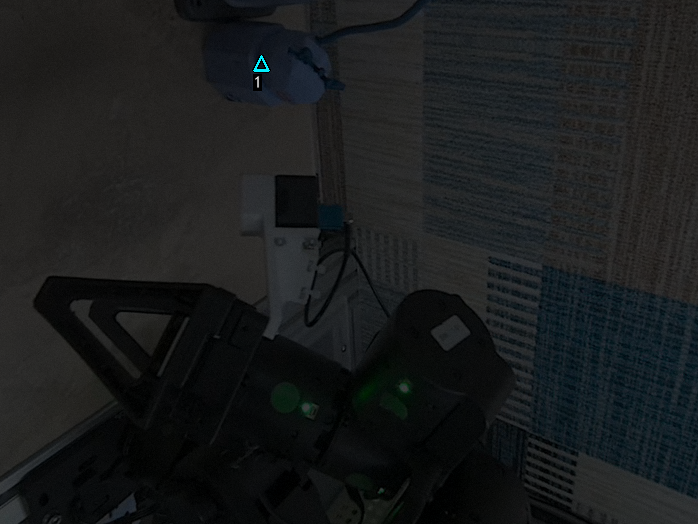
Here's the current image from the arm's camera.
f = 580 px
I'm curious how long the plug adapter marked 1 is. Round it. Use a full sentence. In real life, the plug adapter marked 1 is about 0.10 m long.
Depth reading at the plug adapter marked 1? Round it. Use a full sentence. The distance from the camera to the plug adapter marked 1 is 0.44 m.
